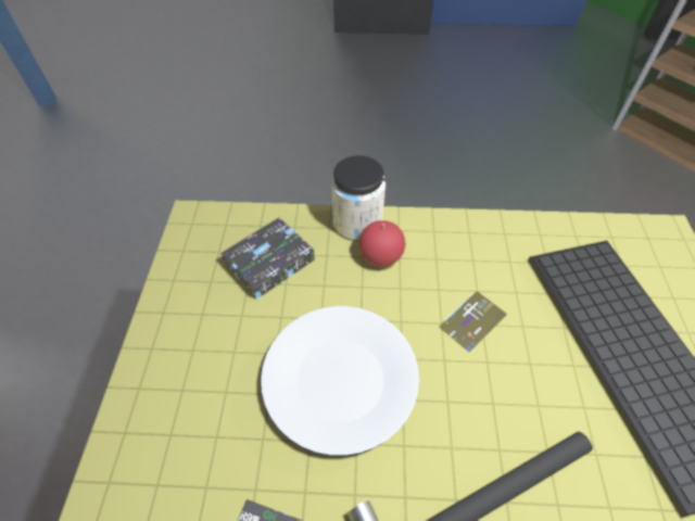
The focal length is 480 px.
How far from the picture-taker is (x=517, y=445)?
0.565m

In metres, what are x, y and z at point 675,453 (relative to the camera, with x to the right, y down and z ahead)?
(0.372, 0.218, 0.545)

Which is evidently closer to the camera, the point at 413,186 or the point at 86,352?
the point at 86,352

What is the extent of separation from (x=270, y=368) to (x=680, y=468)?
0.480m

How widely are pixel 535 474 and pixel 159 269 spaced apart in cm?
57.0

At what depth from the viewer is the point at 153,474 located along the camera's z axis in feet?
1.796

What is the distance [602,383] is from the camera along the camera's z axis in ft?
1.988

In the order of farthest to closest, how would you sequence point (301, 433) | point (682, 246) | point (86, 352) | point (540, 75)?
point (540, 75)
point (86, 352)
point (682, 246)
point (301, 433)

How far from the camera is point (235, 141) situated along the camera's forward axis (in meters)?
1.937

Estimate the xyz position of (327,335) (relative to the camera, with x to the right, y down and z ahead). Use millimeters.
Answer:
(-27, 101, 645)

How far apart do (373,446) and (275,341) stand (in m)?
0.181

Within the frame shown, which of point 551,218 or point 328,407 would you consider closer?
point 328,407

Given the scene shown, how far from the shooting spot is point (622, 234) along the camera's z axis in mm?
758

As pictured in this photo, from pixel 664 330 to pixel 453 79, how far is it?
1.803m

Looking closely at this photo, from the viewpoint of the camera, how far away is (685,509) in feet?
1.675

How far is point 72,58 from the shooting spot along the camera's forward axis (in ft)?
7.611

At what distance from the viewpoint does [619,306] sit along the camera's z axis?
25.94 inches
